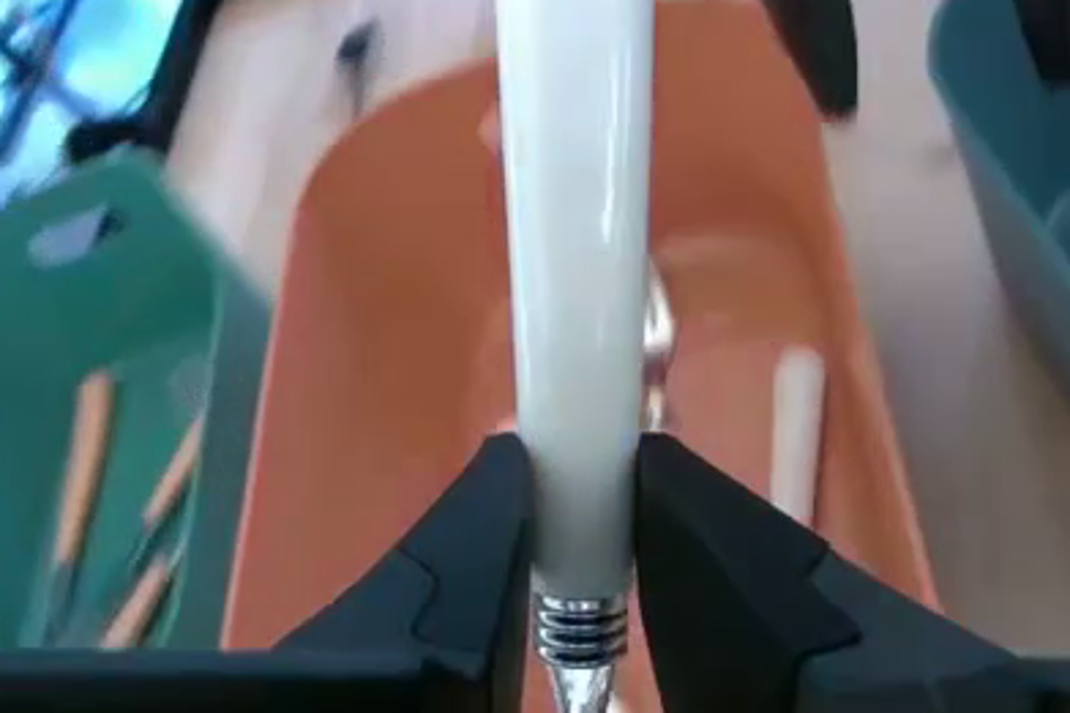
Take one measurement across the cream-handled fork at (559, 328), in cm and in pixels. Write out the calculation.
Physical size ~ 1.4 cm
Edge pixels: (513, 330), (644, 325)
Size in the image = sqrt((644 - 513)**2 + (330 - 325)**2) = 131 px
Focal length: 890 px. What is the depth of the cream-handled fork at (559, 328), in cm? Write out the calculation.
Depth = focal length * physical size / size in the image = 890 * 1.4 / 131 = 9.5 cm
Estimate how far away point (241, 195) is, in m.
0.55
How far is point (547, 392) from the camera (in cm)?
9.7
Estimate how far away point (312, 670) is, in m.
0.04
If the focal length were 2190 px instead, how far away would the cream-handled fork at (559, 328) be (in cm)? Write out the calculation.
Depth = focal length * physical size / size in the image = 2190 * 1.4 / 131 = 23.4 cm
